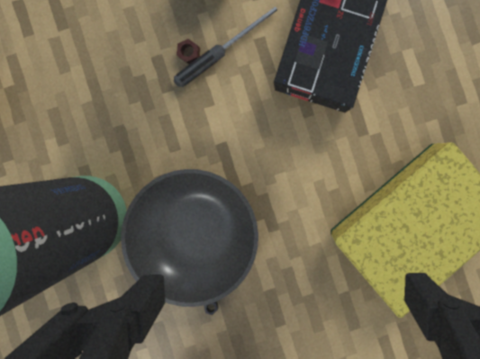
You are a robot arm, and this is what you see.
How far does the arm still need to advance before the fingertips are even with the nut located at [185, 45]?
roughly 160 mm
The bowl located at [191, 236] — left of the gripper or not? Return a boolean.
true
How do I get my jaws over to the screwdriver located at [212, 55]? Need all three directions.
left: 55 mm, up: 103 mm, forward: 152 mm
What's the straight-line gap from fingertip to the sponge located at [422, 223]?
roughly 146 mm
